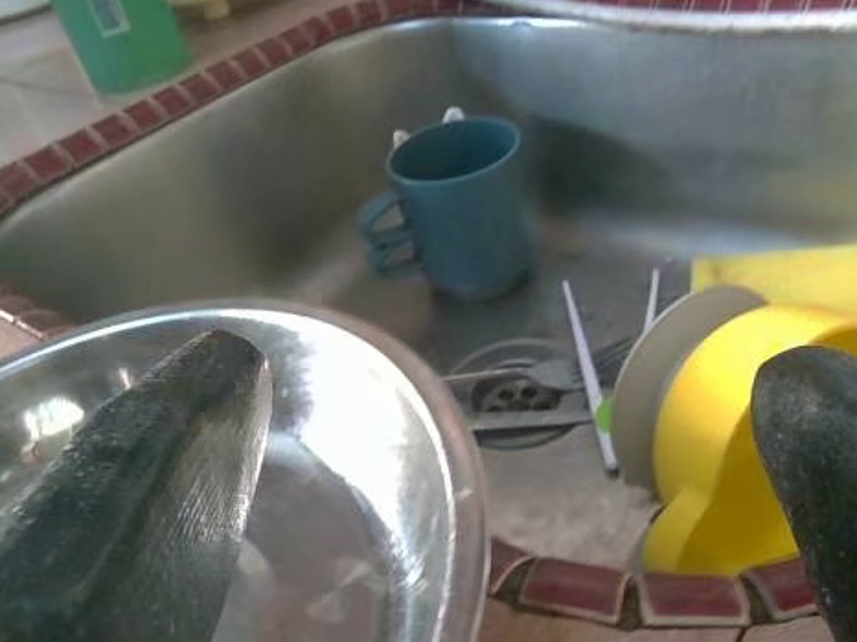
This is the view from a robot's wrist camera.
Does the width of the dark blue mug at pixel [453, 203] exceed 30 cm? nope
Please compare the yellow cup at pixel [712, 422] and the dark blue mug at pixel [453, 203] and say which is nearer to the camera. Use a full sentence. Of the yellow cup at pixel [712, 422] and the dark blue mug at pixel [453, 203], nearest the camera position is the yellow cup.
